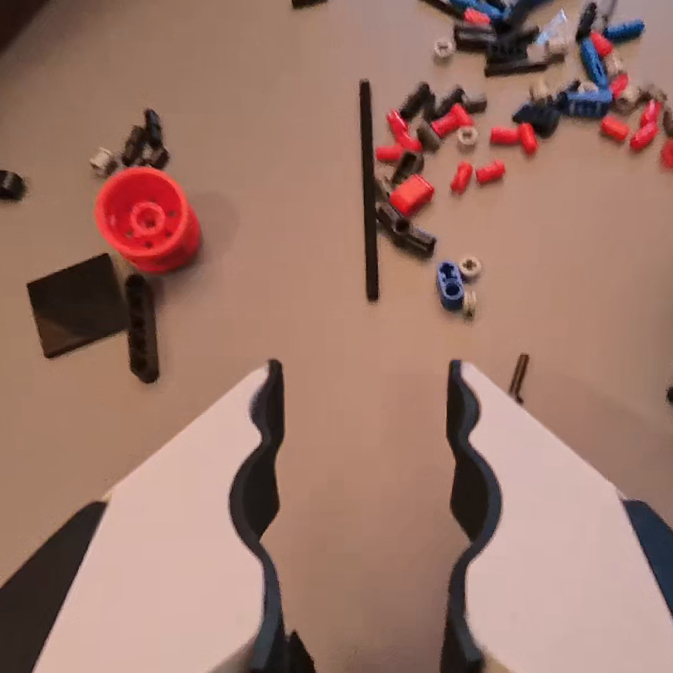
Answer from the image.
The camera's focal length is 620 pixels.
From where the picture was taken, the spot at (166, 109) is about 10.8 in away.
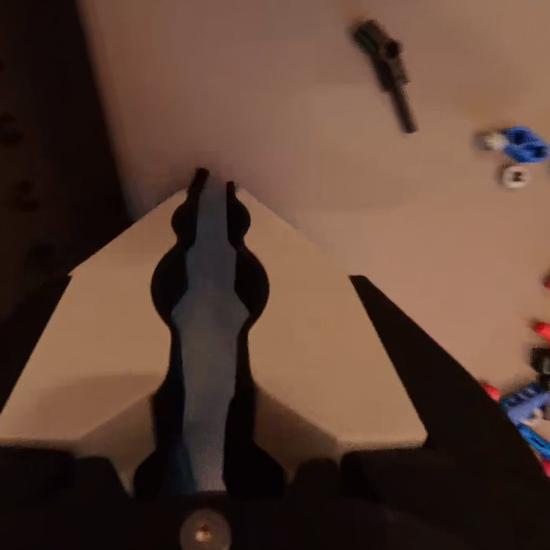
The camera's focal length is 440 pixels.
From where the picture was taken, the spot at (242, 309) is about 6.5 in away.
